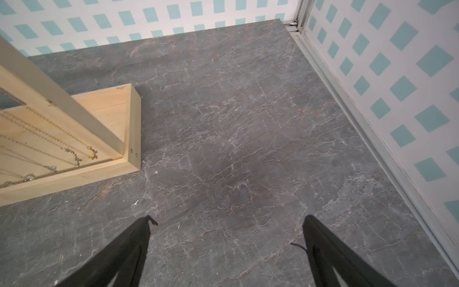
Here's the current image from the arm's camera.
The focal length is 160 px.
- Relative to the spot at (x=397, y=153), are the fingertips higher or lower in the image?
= Lower.
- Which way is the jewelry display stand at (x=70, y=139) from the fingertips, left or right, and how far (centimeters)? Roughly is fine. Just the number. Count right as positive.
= -19
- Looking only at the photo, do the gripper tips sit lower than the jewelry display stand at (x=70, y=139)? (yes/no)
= Yes.
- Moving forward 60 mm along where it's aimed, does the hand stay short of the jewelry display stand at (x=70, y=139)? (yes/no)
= Yes.
